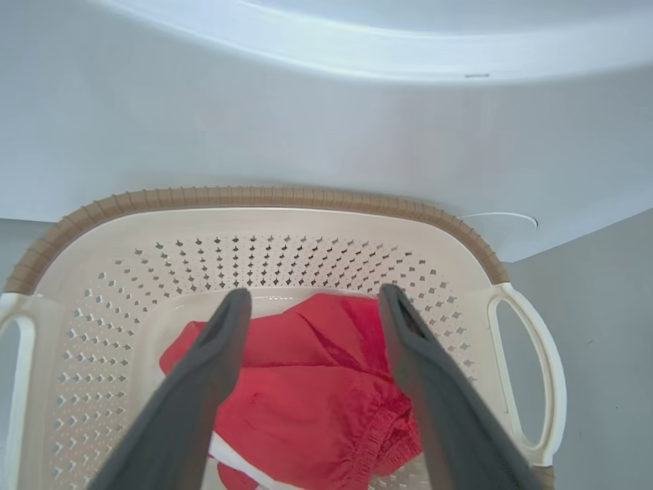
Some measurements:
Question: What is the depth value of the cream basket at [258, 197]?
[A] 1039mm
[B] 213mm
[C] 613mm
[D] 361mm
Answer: [B] 213mm

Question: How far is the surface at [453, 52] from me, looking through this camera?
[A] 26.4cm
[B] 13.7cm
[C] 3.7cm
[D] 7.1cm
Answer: [B] 13.7cm

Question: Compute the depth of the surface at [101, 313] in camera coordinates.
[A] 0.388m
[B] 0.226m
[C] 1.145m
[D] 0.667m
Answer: [B] 0.226m

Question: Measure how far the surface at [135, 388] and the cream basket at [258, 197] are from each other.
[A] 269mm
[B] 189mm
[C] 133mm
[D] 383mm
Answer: [B] 189mm

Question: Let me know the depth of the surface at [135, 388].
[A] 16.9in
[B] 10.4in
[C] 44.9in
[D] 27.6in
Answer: [B] 10.4in

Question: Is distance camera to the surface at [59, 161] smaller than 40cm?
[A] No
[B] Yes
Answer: [B] Yes

